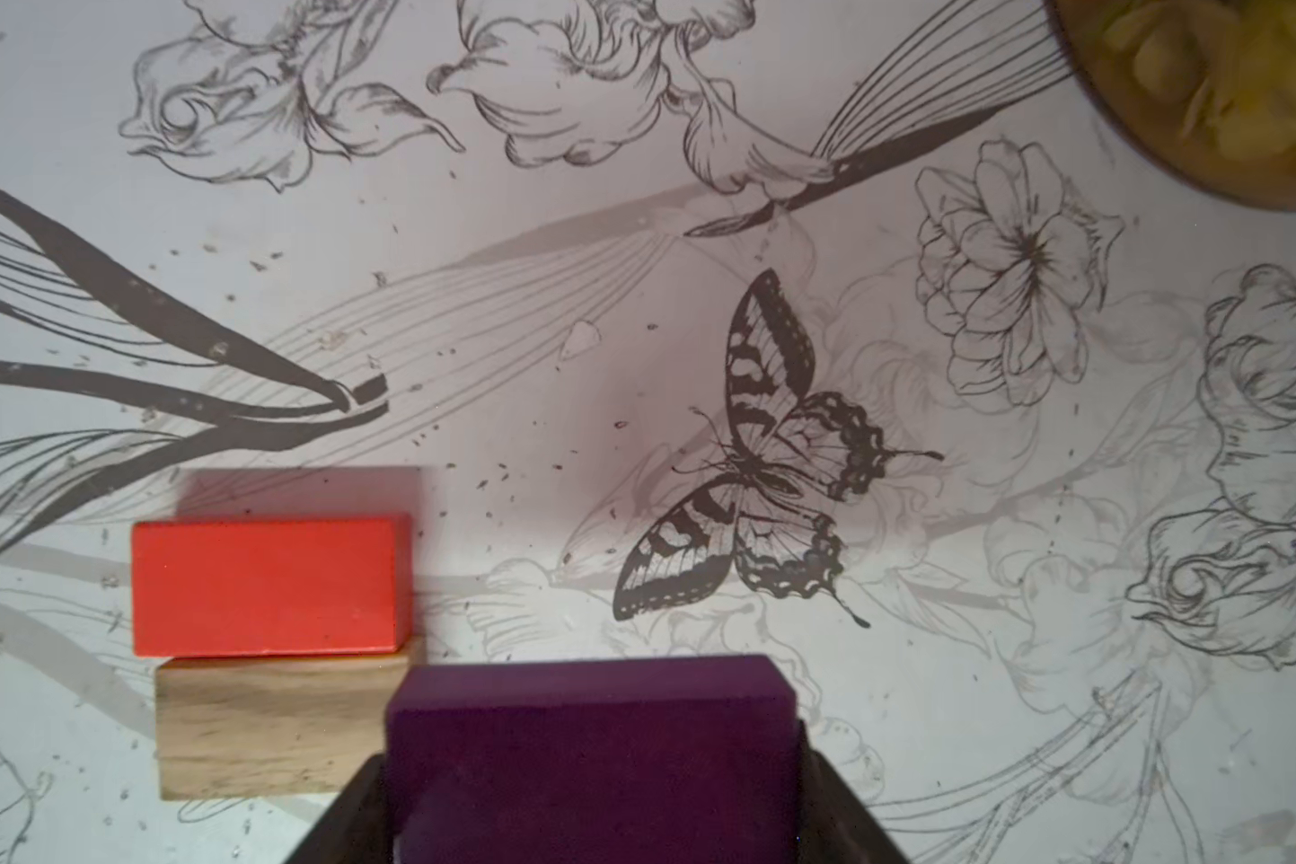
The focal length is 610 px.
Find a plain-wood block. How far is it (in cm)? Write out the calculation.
Location: (269, 727)
Endpoints: (285, 658), (296, 792)
Span in pixels = √((296 - 285)² + (792 - 658)²) = 134 px
Actual span ≈ 3.0 cm
Depth = focal length × actual span / span in pixels = 610 × 3.0 / 134 = 13.7 cm
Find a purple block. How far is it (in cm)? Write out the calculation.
Location: (575, 779)
Endpoints: (387, 786), (798, 773)
Span in pixels = √((798 - 387)² + (786 - 773)²) = 411 px
Actual span ≈ 5.9 cm
Depth = focal length × actual span / span in pixels = 610 × 5.9 / 411 = 8.8 cm
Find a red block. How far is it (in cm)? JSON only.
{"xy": [299, 587], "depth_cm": 14.1}
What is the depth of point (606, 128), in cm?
15.7
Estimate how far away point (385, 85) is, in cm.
15.5
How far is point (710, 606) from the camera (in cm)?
15.9
